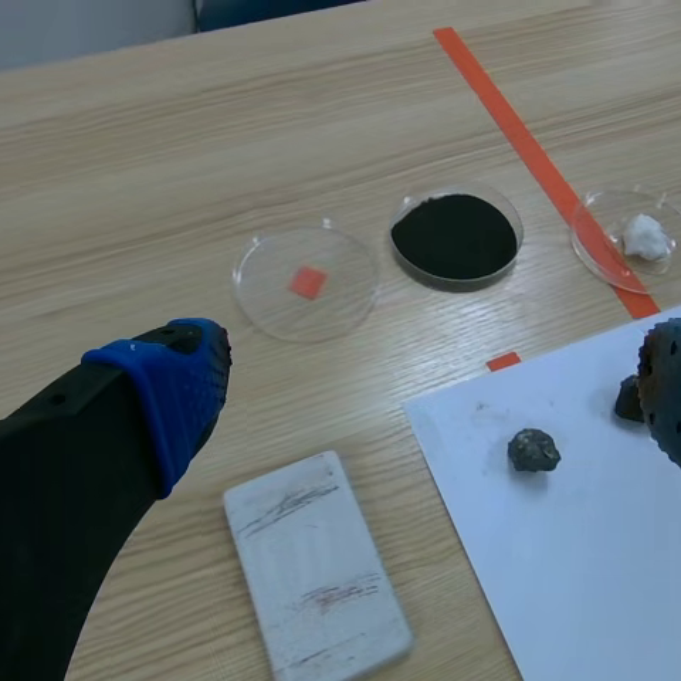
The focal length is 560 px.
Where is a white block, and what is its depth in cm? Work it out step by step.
Location: (315, 575)
Endpoints: (251, 600), (376, 550)
Size in pixels = √((376 − 251)² + (600 − 550)²) = 135 px
Actual size ≈ 6.1 cm
Distance from the camera = focal length × actual size / size in pixels = 560 × 6.1 / 135 = 25.3 cm
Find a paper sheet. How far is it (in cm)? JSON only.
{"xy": [639, 569], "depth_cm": 27.5}
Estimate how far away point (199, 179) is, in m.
0.400
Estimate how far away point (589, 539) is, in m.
0.282
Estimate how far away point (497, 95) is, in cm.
45.4
